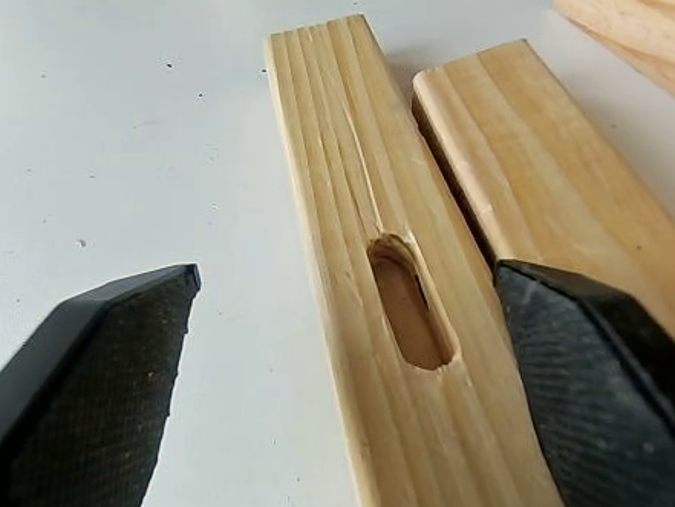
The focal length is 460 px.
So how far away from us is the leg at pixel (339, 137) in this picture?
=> 0.131 meters
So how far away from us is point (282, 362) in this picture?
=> 0.112 meters
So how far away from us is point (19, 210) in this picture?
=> 0.148 meters
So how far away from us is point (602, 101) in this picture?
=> 0.150 meters
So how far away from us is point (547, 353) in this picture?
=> 0.080 meters
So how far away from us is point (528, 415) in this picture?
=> 0.087 meters
